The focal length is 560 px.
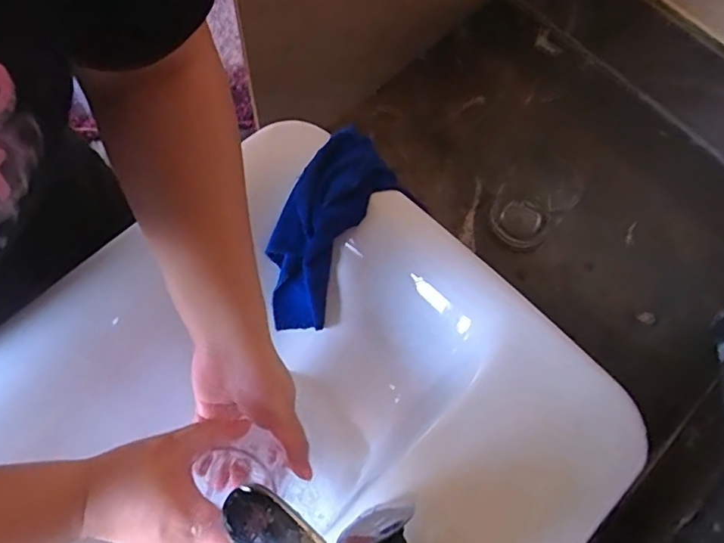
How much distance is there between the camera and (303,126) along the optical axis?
52.8 centimetres

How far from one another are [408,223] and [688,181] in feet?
1.35

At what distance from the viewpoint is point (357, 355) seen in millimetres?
544

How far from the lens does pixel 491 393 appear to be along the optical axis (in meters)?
0.48

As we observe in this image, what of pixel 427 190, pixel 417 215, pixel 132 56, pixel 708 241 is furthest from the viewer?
pixel 708 241

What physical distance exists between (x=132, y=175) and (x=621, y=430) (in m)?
0.42

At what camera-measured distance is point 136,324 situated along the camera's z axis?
49.4cm

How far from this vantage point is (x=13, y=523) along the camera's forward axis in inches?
13.07

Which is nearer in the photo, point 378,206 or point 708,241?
point 378,206

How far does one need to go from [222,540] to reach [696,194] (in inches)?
26.03

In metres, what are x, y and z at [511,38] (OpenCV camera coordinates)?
(0.200, -0.314, 0.758)

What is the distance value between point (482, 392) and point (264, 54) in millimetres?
575

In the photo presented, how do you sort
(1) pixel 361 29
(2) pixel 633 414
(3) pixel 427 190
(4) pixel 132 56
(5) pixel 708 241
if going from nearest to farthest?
(4) pixel 132 56
(2) pixel 633 414
(3) pixel 427 190
(5) pixel 708 241
(1) pixel 361 29

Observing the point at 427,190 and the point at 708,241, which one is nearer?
the point at 427,190

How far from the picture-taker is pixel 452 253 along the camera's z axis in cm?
50.4

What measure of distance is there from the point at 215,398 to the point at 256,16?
0.52 metres

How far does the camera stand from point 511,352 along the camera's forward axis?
485 mm

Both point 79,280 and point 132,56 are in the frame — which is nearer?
point 132,56

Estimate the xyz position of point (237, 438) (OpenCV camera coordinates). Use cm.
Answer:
(-9.3, 12.4, 41.2)

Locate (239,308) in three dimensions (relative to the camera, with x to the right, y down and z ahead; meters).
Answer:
(-0.094, 0.028, 0.424)

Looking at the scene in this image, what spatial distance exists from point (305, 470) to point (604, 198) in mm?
549

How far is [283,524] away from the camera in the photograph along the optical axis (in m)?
0.33

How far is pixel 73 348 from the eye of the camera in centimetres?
48.0
